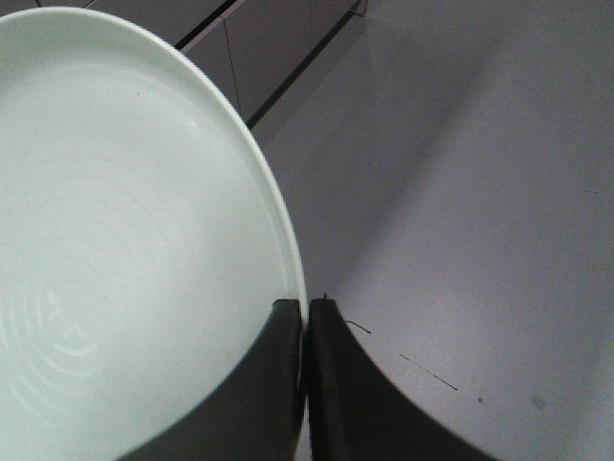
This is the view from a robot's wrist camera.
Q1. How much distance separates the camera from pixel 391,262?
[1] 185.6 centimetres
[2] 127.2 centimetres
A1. 2

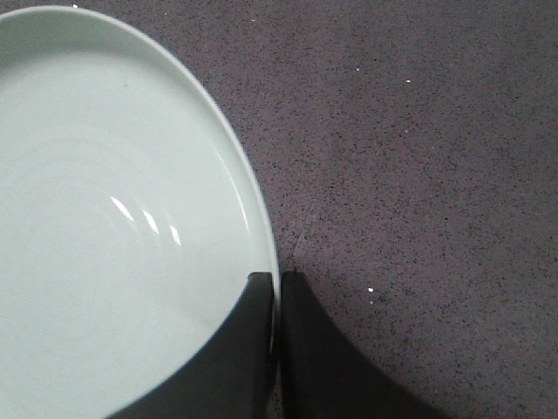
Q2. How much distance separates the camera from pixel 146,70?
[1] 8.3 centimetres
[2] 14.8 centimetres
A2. 2

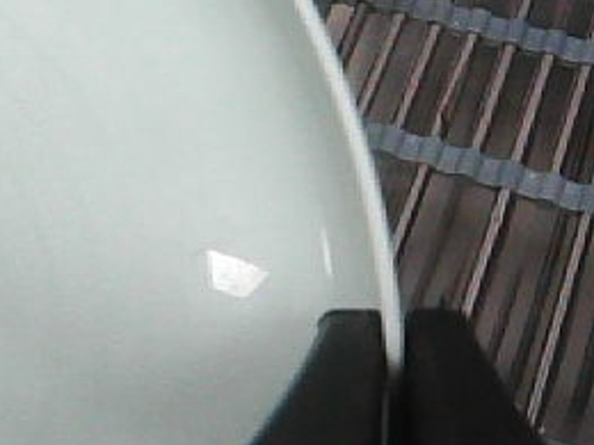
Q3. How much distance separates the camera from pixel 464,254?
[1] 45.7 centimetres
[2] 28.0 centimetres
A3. 1

